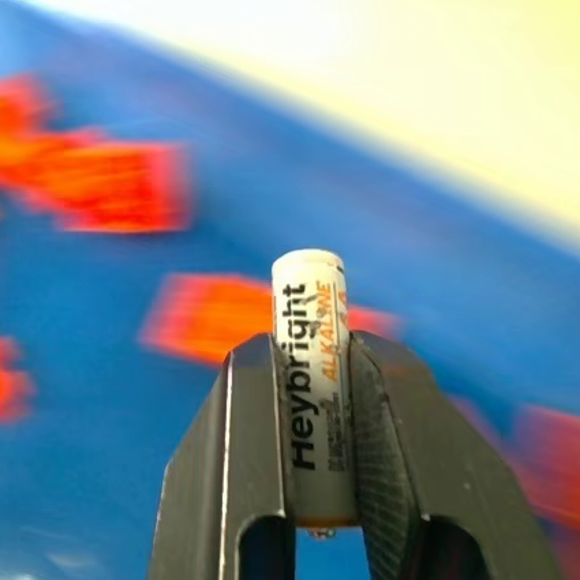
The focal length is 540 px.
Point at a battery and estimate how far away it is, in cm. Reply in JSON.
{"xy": [310, 303], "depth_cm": 9.2}
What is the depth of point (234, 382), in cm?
7.5
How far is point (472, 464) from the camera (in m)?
0.06
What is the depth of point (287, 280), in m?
0.10
